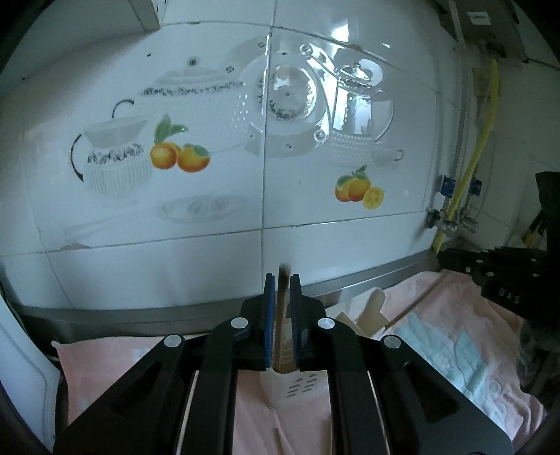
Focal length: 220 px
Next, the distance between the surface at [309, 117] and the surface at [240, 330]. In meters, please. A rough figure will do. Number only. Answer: 0.23
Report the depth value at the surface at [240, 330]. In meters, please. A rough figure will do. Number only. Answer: 0.07
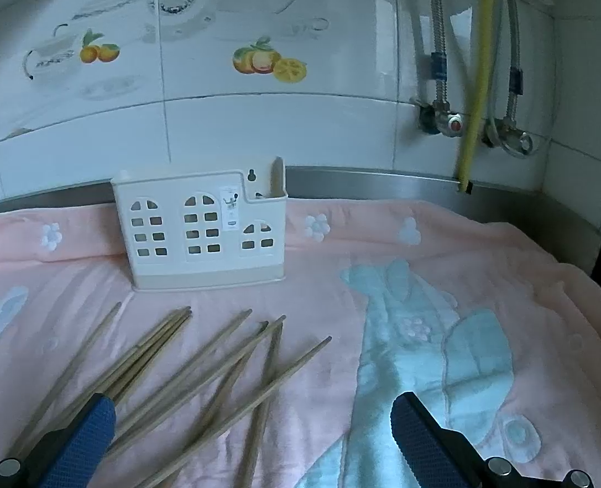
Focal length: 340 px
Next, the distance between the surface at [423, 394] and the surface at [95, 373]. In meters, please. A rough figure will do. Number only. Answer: 0.30
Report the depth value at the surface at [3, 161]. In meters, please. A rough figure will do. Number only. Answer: 0.41
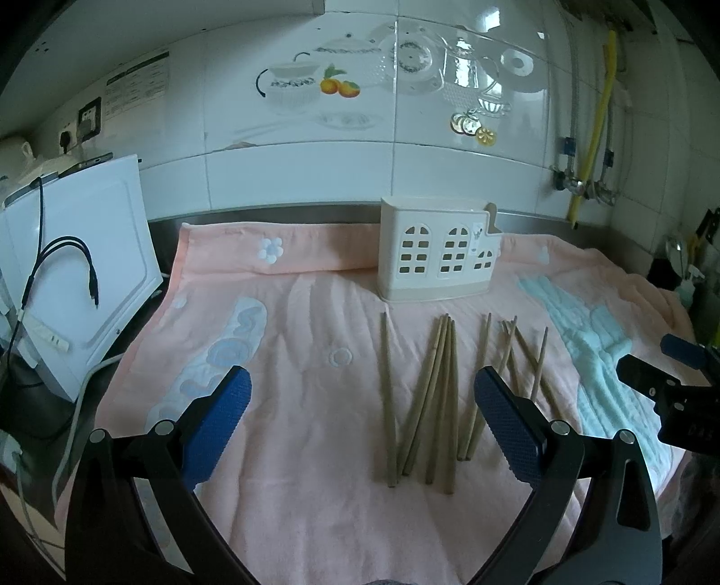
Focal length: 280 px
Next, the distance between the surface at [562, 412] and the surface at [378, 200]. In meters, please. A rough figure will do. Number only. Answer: 0.43
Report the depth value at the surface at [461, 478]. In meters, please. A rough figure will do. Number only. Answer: 0.18
